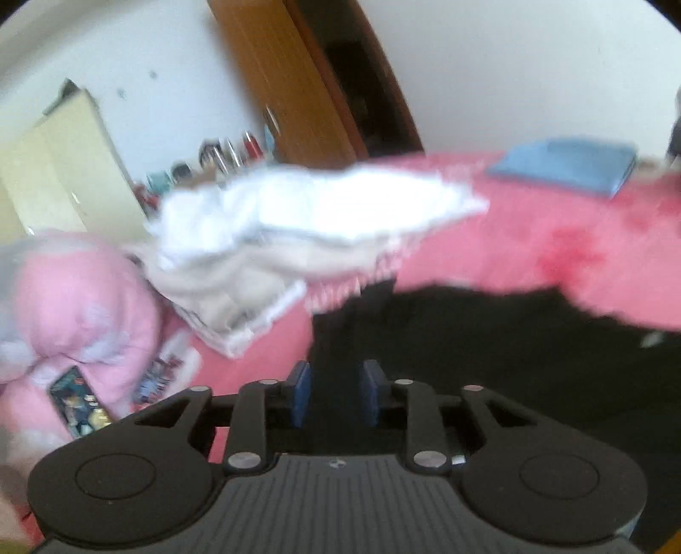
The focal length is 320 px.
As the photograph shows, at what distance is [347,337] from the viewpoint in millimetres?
336

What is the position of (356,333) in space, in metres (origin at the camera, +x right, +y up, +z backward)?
(0.013, -0.043, -0.333)

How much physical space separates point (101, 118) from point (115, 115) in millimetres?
112

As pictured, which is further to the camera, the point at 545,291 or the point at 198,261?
the point at 198,261

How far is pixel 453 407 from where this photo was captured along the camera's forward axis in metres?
0.082

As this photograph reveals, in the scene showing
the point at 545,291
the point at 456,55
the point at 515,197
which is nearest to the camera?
the point at 545,291

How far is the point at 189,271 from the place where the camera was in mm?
432

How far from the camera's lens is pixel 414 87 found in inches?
62.04

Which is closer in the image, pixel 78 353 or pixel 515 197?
pixel 78 353

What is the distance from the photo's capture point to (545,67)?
2.965ft

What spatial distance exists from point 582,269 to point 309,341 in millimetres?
327

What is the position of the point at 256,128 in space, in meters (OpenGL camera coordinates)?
(-0.620, 1.165, -1.992)

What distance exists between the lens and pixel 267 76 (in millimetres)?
1815

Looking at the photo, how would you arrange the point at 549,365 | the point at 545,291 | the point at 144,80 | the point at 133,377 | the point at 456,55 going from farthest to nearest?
the point at 144,80
the point at 456,55
the point at 133,377
the point at 545,291
the point at 549,365

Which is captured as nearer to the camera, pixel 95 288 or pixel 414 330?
pixel 414 330

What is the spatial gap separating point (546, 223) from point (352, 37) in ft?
7.317

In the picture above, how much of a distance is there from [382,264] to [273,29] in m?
2.314

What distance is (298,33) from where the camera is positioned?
1788 mm

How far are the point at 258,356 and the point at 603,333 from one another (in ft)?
1.237

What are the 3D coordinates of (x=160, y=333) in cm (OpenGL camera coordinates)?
(-30.6, -6.8, -46.5)

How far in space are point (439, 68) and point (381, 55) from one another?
429mm

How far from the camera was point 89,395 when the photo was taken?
13.17 inches

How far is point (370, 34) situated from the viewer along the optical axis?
146.5cm
